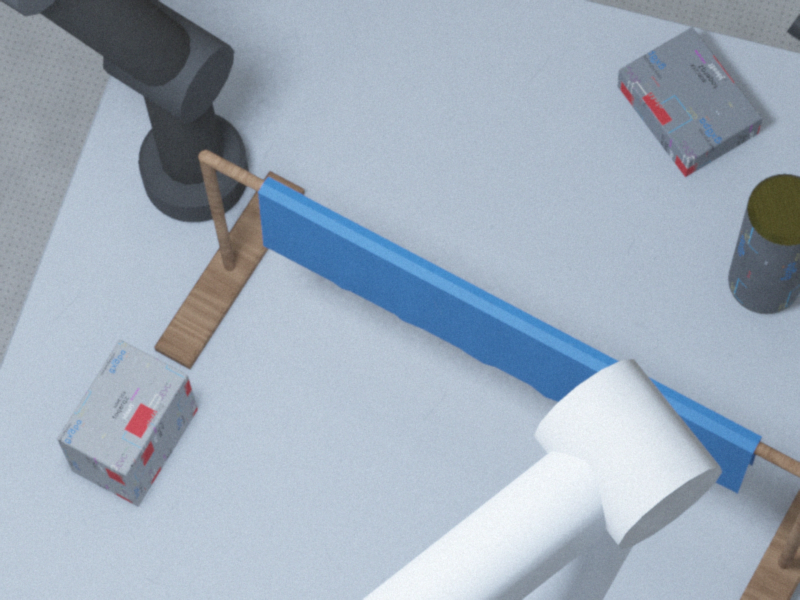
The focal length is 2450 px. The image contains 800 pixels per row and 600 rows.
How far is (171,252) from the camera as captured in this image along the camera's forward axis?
1.791m

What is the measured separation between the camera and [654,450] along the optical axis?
3.964ft

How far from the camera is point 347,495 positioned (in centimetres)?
171.9

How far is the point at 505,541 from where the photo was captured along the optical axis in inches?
47.85

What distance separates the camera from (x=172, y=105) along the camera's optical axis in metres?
1.620

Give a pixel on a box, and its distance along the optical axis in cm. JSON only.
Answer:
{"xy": [128, 422], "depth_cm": 166.4}

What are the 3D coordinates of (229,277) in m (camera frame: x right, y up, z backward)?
(-0.123, 0.016, -1.770)

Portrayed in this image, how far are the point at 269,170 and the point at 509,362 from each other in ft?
0.968

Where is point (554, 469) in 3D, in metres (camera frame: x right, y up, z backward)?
(0.077, -0.085, -1.224)

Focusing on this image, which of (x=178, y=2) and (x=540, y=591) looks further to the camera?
(x=178, y=2)

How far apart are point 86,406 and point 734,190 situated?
0.502m

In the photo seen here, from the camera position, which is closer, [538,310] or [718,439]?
[718,439]

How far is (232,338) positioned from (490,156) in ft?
0.774

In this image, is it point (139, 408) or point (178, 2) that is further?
point (178, 2)

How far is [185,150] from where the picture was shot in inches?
67.71

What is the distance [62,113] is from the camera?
277.6 centimetres

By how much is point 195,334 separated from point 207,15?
10.43 inches

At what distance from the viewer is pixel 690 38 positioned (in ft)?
5.958
